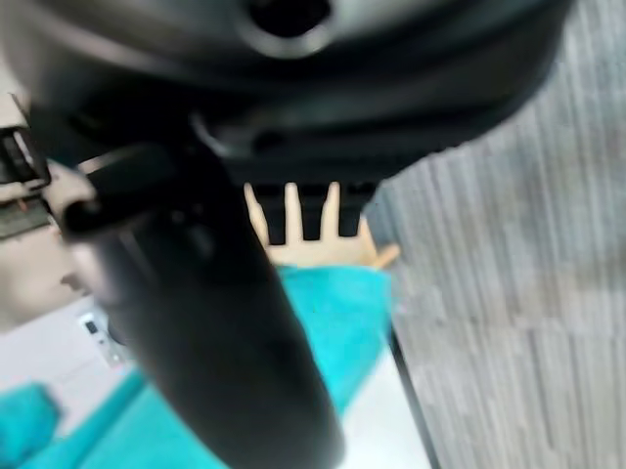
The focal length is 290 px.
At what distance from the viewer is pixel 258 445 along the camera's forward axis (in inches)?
3.22

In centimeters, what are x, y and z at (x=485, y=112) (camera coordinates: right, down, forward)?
(3.5, -2.7, 6.0)

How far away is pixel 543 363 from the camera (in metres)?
0.737

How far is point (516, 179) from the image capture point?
0.599m

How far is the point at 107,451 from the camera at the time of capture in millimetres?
223

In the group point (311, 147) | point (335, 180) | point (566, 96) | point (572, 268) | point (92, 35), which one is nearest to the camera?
point (92, 35)

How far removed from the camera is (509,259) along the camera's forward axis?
68.7cm

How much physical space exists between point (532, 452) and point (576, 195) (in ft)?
2.709

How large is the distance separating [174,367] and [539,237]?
748 mm

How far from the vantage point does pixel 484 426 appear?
99.4cm

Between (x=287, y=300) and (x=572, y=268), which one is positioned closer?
(x=287, y=300)

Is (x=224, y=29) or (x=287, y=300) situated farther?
(x=287, y=300)

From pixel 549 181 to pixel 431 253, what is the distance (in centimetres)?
33.6

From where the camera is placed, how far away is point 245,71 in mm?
50

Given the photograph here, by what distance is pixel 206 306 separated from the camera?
0.208 feet

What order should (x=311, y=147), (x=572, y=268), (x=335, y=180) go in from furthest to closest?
(x=572, y=268), (x=335, y=180), (x=311, y=147)

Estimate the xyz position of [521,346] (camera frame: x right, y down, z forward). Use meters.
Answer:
(0.540, 0.263, 0.762)

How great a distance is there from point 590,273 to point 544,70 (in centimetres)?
72.9

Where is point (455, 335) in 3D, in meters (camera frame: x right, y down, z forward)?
(0.441, 0.281, 0.913)

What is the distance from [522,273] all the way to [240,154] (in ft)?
2.600

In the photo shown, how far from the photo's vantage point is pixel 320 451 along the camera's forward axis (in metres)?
0.091

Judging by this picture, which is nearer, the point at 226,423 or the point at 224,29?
the point at 224,29

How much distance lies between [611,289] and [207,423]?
2.540ft
